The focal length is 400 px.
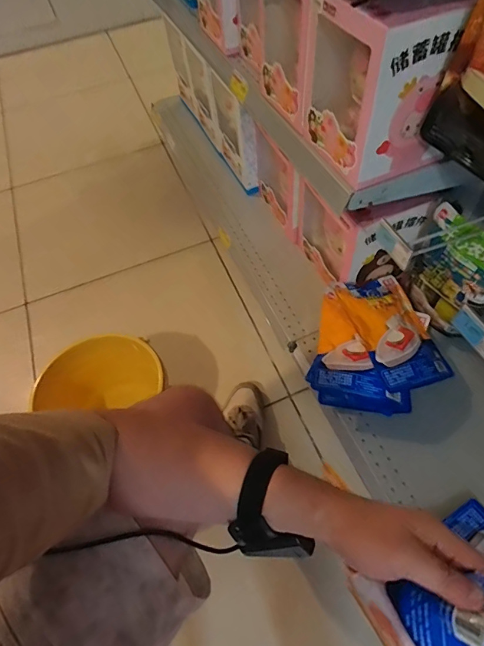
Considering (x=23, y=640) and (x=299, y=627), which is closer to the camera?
(x=23, y=640)

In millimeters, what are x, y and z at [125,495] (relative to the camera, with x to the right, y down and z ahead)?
(-104, 155, 363)

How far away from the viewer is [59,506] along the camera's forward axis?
11.14 inches

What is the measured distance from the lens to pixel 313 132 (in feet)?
2.18

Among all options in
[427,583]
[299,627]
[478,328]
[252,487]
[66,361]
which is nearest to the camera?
[427,583]

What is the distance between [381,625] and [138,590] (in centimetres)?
23.9

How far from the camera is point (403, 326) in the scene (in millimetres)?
811

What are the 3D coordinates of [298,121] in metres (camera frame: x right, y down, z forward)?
(0.101, -0.356, 0.712)

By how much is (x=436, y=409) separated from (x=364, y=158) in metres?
0.53

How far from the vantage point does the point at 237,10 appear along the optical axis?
84.9cm

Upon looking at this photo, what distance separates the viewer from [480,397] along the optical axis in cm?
82.5

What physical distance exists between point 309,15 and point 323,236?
49.7 cm

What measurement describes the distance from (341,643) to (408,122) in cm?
89.3

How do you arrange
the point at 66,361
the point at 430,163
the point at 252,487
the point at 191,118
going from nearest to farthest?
the point at 252,487 → the point at 430,163 → the point at 66,361 → the point at 191,118

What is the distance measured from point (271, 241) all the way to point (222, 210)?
0.891 feet

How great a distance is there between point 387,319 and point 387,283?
127mm

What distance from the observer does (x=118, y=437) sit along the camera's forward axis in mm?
365

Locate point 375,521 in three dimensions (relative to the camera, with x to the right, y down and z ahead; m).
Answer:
(0.103, 0.154, 0.306)

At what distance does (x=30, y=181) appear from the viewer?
4.722 ft

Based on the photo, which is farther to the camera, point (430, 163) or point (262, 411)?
point (262, 411)

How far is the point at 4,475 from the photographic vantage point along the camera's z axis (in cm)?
25.2

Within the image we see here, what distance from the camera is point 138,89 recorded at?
6.379 feet

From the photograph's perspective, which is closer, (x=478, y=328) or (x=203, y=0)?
(x=478, y=328)
